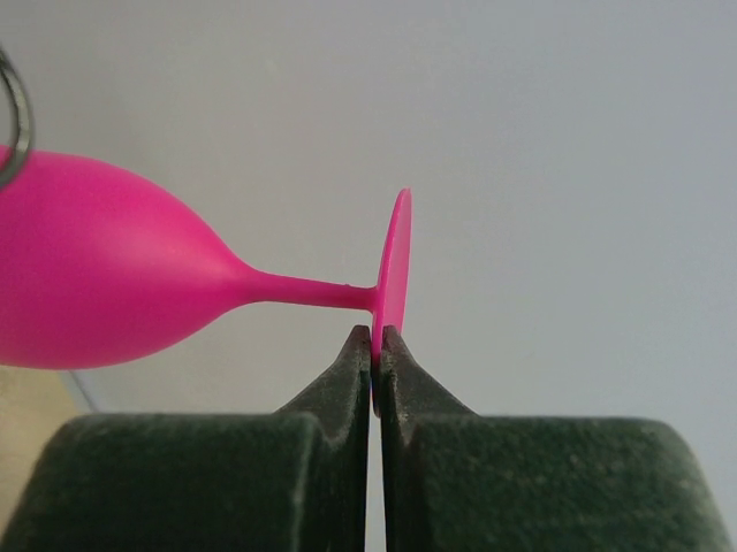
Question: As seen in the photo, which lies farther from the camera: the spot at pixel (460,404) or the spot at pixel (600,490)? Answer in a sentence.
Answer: Comparing the spot at pixel (460,404) with the spot at pixel (600,490), the object at greater depth is the spot at pixel (460,404).

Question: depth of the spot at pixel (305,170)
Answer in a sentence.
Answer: Looking through the camera, the spot at pixel (305,170) is about 35.3 cm away.

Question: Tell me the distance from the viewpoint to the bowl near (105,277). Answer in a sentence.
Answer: The bowl near (105,277) lies at roughly 13.8 cm from the camera.

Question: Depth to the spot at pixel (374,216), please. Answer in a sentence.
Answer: From where the picture was taken, the spot at pixel (374,216) is about 35.9 cm away.

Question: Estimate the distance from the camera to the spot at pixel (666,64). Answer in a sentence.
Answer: The picture puts the spot at pixel (666,64) at a depth of 28.9 cm.

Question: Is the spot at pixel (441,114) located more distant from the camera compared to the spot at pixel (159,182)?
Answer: No.

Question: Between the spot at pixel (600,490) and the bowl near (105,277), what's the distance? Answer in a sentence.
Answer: A string stretched from the spot at pixel (600,490) to the bowl near (105,277) would measure 14.6 cm.

